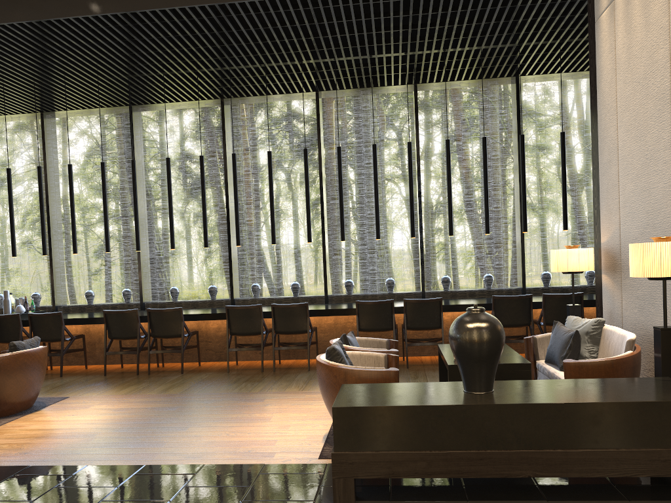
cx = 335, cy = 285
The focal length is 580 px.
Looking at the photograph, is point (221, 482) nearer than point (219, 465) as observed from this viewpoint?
Yes

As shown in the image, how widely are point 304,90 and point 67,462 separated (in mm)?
6545

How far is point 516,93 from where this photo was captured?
860 centimetres

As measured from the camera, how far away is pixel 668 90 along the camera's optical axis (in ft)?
13.0

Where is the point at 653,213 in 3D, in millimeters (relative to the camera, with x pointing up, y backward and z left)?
(531, -4276, -2345)

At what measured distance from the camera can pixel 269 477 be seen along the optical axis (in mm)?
3489

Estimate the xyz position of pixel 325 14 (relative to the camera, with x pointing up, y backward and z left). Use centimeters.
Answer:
(293, -624, 11)

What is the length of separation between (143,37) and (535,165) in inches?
223

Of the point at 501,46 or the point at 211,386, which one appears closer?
the point at 211,386

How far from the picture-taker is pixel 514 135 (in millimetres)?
8872

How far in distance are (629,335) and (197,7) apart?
503cm

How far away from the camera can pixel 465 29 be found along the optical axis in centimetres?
733

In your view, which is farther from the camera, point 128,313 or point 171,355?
point 171,355

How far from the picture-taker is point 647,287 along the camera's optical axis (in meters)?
4.43

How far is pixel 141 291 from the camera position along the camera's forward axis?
933 cm

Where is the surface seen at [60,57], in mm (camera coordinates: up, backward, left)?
(2777, -7065, 3348)

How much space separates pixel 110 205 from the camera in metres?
9.39

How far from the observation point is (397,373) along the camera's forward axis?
12.8 feet

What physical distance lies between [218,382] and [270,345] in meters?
1.12

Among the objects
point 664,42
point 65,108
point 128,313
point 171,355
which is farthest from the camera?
point 65,108

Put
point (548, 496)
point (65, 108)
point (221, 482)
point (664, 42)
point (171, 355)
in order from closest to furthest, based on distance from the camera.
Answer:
point (548, 496) → point (221, 482) → point (664, 42) → point (171, 355) → point (65, 108)

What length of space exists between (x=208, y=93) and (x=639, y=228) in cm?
650

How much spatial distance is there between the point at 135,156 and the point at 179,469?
6.81 meters
